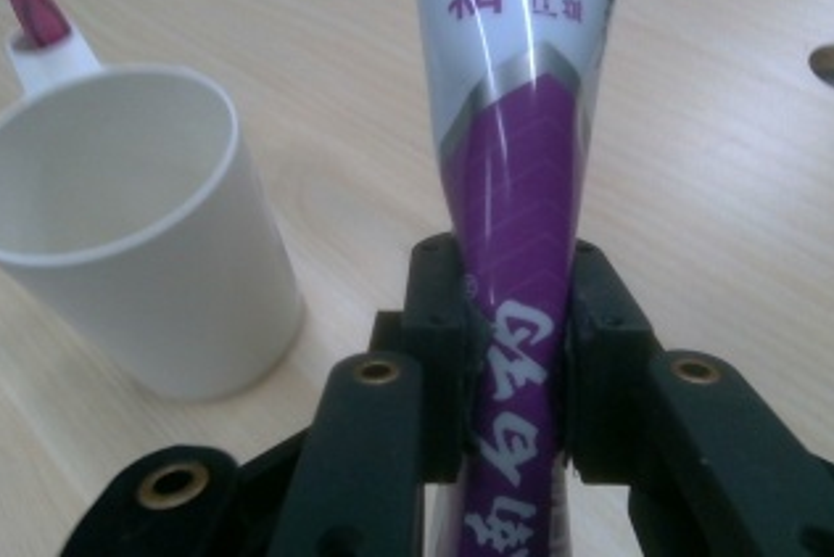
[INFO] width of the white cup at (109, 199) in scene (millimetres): 74
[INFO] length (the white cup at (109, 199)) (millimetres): 112
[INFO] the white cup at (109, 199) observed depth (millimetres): 198
